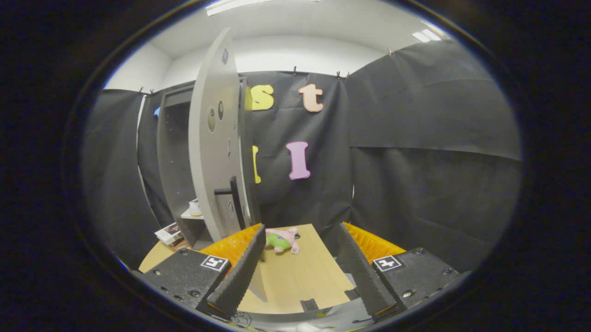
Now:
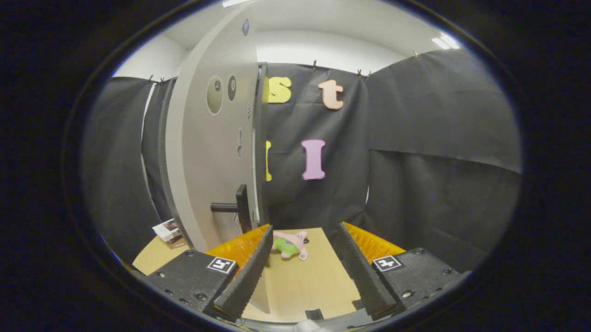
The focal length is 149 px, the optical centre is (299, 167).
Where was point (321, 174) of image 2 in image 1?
[307, 173]
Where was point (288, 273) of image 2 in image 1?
[282, 267]
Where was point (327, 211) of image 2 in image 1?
[315, 208]
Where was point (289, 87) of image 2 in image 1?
[271, 94]
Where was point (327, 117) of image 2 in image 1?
[308, 120]
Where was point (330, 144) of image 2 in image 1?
[313, 145]
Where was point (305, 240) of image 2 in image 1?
[296, 236]
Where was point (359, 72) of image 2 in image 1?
[338, 74]
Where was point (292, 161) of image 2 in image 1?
[278, 163]
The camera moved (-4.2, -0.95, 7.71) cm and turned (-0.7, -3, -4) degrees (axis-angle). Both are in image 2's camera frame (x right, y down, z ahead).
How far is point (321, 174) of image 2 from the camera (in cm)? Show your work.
Same point in image 1: (307, 173)
Lens distortion: small
Without the rotation = (307, 173) rotated by (0.7, 3, 4) degrees = (314, 172)
Disparity in x = 314 - 321 = -7 px, too small to triangulate
Depth by eye ≈ 105.4 cm
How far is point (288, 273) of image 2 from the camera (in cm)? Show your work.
Same point in image 1: (282, 267)
Lens distortion: too large to triangulate
Depth by eye ≈ 51.9 cm
